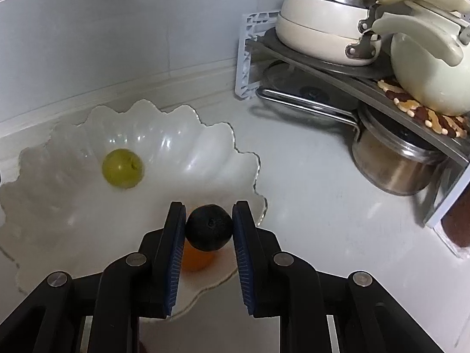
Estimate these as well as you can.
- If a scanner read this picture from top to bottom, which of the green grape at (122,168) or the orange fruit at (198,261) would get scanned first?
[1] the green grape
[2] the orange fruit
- [1]
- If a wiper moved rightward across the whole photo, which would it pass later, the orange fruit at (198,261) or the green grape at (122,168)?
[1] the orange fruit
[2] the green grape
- [1]
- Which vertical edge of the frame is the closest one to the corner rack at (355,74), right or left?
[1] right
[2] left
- [1]
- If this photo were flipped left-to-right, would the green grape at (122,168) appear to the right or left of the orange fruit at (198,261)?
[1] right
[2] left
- [1]
